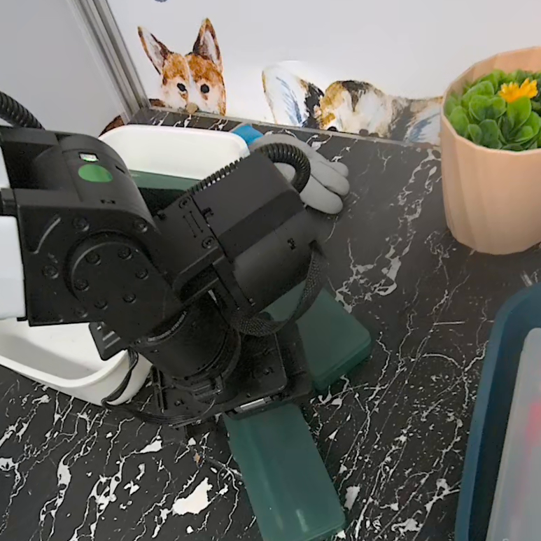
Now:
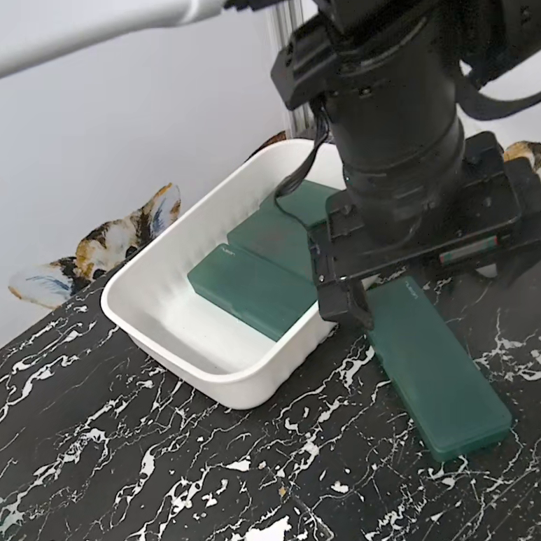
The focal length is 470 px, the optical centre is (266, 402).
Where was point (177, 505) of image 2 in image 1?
[102, 502]
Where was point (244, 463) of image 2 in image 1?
[156, 444]
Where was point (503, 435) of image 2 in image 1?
[370, 349]
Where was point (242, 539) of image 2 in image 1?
[170, 511]
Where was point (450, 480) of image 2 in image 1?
[337, 400]
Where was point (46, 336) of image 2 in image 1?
out of view
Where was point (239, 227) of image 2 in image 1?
hidden
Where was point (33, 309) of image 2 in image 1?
out of view
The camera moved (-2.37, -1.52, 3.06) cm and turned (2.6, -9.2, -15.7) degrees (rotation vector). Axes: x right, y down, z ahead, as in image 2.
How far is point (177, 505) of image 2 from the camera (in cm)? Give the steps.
Match in image 1: (102, 502)
Lens distortion: small, but non-square pixels can throw off triangulation
Depth ≈ 45.1 cm
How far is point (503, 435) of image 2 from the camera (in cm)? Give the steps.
Match in image 1: (370, 349)
Lens distortion: small
With the camera's turn undone = (370, 349) rotated by (-2.6, 9.2, 15.7) degrees = (460, 410)
Shift in x = 460 − 503 = -43 px
Pixels from centre = 460 − 266 = 194 px
Depth = (focal length × move right − pixels from centre × move ahead) ÷ shift = (470 × (-2.37) − 194 × 3.06) ÷ (-43) = (-1113.9 − 593.64) ÷ (-43) = -1707.54 ÷ (-43) = 39.7 cm
